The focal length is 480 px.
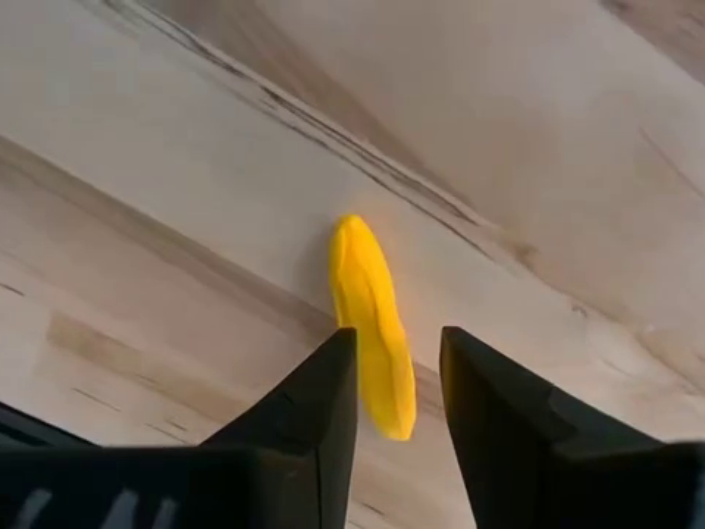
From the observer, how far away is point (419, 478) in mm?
155

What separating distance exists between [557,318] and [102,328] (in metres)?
0.124

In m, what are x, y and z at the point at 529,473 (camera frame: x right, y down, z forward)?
(0.023, 0.028, 0.063)

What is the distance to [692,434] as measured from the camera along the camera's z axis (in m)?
0.132

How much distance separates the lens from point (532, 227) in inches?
4.22

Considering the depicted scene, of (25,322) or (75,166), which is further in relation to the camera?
(25,322)

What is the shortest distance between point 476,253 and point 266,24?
66 millimetres

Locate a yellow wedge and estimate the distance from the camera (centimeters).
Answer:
(370, 319), 11.6 centimeters

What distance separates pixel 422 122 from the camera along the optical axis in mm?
99

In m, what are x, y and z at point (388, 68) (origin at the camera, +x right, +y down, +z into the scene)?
(0.007, -0.039, 0.094)

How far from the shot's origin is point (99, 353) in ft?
0.466

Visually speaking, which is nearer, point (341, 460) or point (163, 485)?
point (163, 485)

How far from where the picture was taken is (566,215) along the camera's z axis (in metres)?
0.105

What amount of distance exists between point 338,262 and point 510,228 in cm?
4.0

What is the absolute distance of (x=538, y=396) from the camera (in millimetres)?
71

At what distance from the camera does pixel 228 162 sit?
0.108m

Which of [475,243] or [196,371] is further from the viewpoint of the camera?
[196,371]

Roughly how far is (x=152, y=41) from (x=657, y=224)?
0.114 metres
